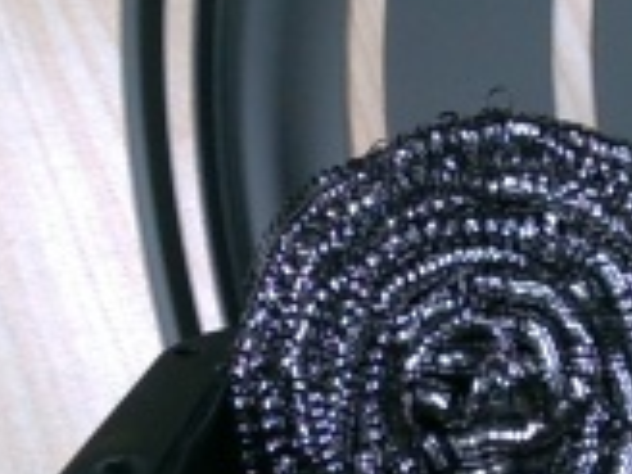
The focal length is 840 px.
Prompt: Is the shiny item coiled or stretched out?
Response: It is coiled up in a round bundle.

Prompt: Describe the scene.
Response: A shiny, coiled mesh item fills much of the lower right, next to a black part at the lower left. Behind it is a dark grey object with a curved rim and slots, resting on a pale surface that looks like wood.

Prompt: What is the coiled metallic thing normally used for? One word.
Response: Scrubbing

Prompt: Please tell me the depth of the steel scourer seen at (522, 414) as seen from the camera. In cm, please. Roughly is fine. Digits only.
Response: 6

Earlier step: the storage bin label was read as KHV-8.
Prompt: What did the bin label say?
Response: The bin label said KHV-8.

